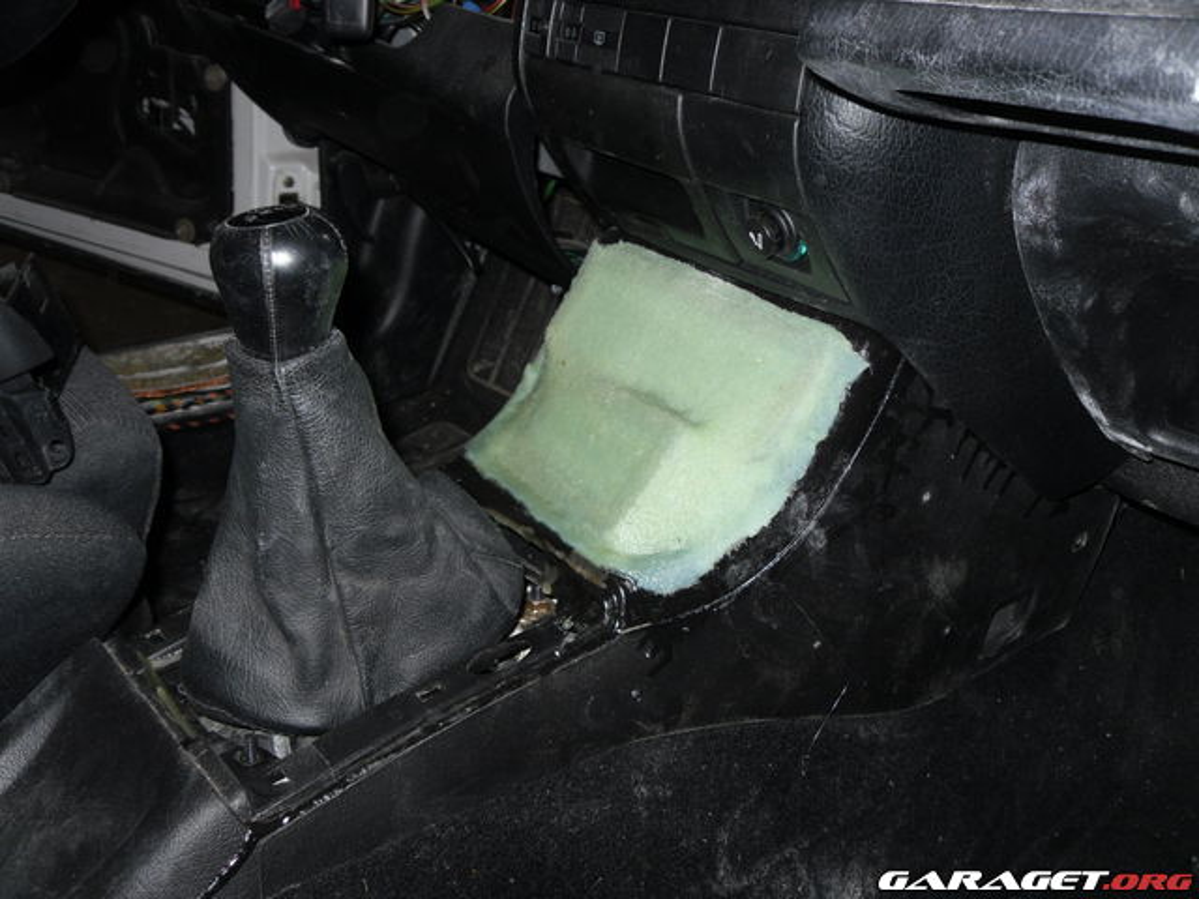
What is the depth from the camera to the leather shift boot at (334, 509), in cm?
51.9
